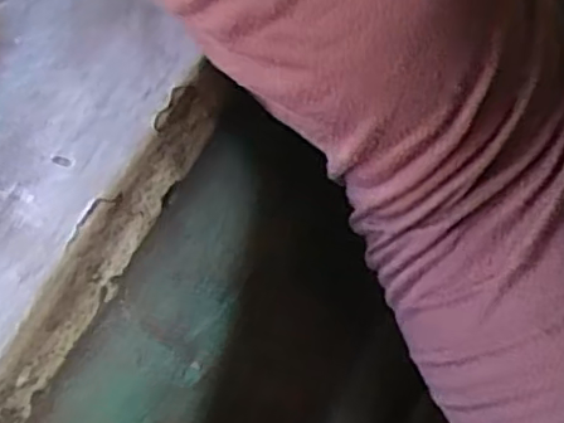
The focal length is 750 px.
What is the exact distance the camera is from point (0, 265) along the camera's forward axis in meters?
0.248

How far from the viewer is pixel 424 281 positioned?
11.76 inches

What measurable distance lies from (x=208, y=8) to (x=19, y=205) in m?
0.092

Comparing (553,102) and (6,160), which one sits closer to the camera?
(6,160)

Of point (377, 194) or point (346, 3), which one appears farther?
point (377, 194)

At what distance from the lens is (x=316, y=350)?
376 mm

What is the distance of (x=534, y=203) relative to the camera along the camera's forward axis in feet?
0.941

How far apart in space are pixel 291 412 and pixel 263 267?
0.082m

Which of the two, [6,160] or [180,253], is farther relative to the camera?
[180,253]

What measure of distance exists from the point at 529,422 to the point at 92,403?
0.162 meters

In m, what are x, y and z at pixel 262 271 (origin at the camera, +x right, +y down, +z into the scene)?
(-0.009, 0.027, 0.336)

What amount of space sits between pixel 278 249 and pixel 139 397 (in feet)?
0.308

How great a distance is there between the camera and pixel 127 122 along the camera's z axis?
27.4cm

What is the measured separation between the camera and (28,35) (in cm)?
28.0

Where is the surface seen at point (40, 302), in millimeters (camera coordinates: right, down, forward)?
(-81, 31, 247)

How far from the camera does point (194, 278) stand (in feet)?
0.996

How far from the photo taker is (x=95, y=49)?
282 mm

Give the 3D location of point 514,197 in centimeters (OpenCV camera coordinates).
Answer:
(8.7, -0.5, 28.8)

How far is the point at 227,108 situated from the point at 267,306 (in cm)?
9.5

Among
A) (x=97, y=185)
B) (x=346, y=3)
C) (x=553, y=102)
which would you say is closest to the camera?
(x=346, y=3)

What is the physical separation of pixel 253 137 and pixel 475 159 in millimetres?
91

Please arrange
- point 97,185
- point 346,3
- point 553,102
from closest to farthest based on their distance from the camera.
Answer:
point 346,3, point 97,185, point 553,102

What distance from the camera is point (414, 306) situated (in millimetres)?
302
